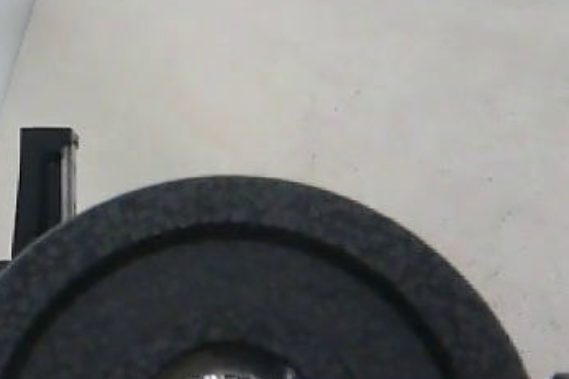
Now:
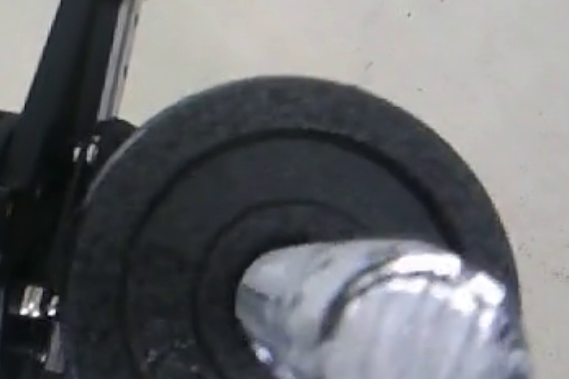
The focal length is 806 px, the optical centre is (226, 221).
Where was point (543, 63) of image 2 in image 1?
[443, 127]
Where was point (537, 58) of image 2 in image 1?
[437, 124]
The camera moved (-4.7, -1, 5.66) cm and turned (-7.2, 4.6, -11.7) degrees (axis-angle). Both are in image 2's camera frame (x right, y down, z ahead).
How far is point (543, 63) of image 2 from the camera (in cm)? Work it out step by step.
In image 1: (443, 127)
Lens distortion: small
Without the rotation = (443, 127) rotated by (7.2, -4.6, 11.7) degrees = (403, 66)
Shift in x = 403 - 543 = -140 px
Pixels from centre = 403 - 226 = 177 px
Depth = (focal length × move right - pixels from centre × move ahead) / shift = (806 × (-4.7) - 177 × 5.66) / (-140) = (-3788.2 - 1001.82) / (-140) = -4790.02 / (-140) = 34.2 cm
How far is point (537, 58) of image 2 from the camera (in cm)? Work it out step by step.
In image 1: (437, 124)
Lens distortion: small
Without the rotation = (437, 124) rotated by (7.2, -4.6, 11.7) degrees = (398, 61)
Shift in x = 398 - 537 = -139 px
Pixels from centre = 398 - 226 = 172 px
Depth = (focal length × move right - pixels from centre × move ahead) / shift = (806 × (-4.7) - 172 × 5.66) / (-139) = (-3788.2 - 973.52) / (-139) = -4761.72 / (-139) = 34.3 cm
